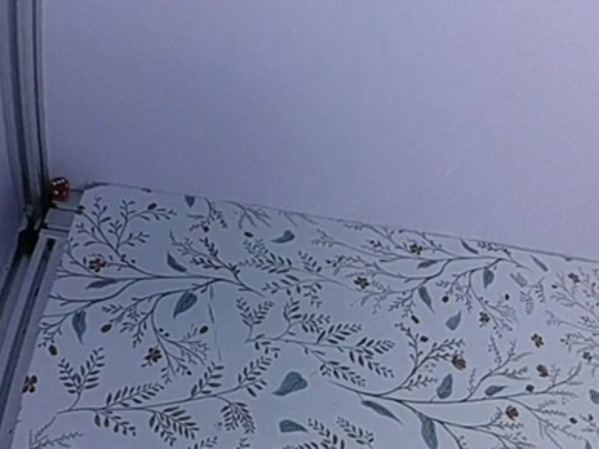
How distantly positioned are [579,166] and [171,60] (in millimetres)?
455

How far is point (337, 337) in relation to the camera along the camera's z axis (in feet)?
1.563

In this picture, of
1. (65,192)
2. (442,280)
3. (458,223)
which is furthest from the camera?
(458,223)

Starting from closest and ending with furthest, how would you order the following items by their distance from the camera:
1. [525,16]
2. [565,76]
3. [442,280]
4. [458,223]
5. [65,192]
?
[525,16] → [565,76] → [65,192] → [442,280] → [458,223]

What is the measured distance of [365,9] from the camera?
413 millimetres

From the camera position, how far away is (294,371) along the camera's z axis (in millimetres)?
441

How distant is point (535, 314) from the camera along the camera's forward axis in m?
0.563

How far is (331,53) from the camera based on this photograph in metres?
0.442

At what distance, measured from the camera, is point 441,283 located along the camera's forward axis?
0.558 meters

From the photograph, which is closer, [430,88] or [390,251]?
[430,88]

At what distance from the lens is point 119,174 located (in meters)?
0.527

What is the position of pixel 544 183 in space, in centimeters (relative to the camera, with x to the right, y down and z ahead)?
(28.3, -4.8, 56.2)

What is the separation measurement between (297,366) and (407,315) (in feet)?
0.438

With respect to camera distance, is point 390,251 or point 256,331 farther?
point 390,251

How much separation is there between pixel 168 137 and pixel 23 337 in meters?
0.233

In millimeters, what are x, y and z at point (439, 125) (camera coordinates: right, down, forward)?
(139, -99, 503)

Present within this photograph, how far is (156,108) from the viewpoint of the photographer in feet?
1.555

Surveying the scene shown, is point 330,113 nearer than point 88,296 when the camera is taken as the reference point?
No

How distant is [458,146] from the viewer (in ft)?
1.714

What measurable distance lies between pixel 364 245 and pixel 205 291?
18.7cm

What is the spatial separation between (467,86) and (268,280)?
0.266 metres

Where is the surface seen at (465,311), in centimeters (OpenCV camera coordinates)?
(17.8, 9.3, 53.9)

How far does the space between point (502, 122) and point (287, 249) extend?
25.7 cm
